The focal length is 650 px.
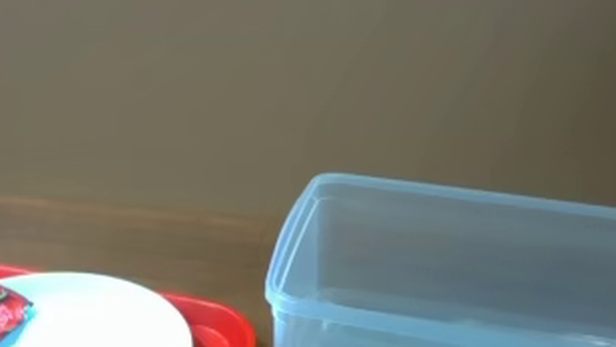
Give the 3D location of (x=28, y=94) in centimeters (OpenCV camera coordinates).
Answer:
(-26.7, -7.5, 60.6)

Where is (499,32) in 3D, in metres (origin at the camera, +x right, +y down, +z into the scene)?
(0.157, -0.115, 0.565)

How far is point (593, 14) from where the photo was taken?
557 mm

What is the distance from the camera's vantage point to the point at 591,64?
1.870 ft

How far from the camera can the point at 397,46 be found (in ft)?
1.88

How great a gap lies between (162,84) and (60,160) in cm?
13.3

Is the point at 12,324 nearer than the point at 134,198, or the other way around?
the point at 12,324

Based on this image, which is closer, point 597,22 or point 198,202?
point 597,22

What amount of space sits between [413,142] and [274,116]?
0.13m

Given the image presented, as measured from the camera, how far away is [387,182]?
1.462 feet

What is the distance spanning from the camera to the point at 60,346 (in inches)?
15.58

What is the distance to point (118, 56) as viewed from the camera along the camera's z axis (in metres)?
0.59

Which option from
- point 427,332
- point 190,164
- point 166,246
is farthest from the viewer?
point 190,164

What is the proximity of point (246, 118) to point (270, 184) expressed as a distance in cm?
6.7

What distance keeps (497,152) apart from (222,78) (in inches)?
10.05

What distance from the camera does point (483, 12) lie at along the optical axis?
22.07 inches

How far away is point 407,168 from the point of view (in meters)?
0.61

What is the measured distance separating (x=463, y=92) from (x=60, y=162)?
15.16 inches

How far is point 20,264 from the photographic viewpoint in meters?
0.51

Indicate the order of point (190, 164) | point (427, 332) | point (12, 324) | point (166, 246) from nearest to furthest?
point (427, 332) → point (12, 324) → point (166, 246) → point (190, 164)

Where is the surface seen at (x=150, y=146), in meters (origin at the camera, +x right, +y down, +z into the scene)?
(-0.152, -0.025, 0.616)

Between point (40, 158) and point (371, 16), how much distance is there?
34.3cm
